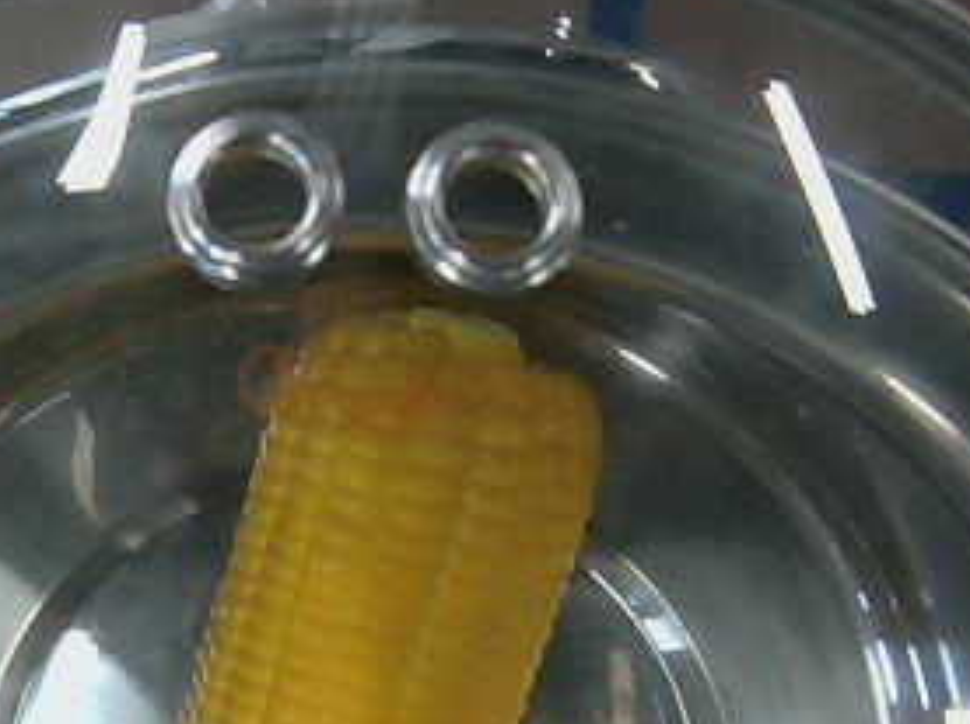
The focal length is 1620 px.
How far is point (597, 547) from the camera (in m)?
0.279
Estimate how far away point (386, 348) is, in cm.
22.5
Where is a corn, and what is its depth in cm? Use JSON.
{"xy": [414, 519], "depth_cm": 22.6}
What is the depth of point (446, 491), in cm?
22.4
